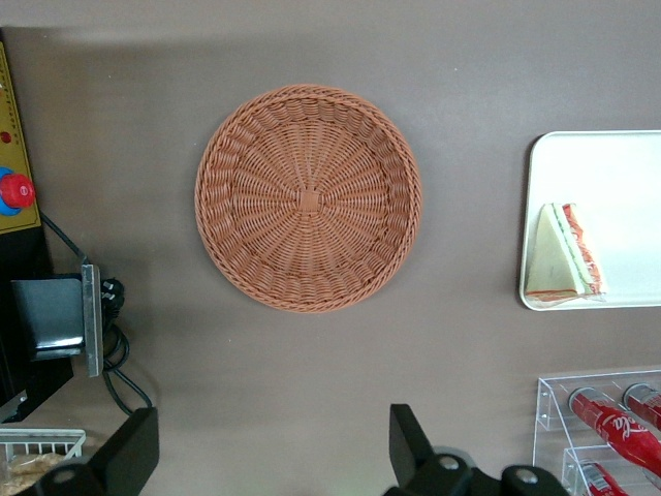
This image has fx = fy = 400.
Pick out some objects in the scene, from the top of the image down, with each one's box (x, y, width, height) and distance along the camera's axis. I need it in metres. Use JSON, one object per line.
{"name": "round wicker basket", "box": [195, 85, 226, 227], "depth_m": 0.559}
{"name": "white tray", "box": [520, 130, 141, 180], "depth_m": 0.586}
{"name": "sandwich", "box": [525, 204, 81, 103], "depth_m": 0.540}
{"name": "metal bracket", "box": [81, 264, 22, 113], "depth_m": 0.509}
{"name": "clear plastic bin", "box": [533, 370, 128, 126], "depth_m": 0.667}
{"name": "red bottle", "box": [569, 388, 92, 89], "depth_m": 0.535}

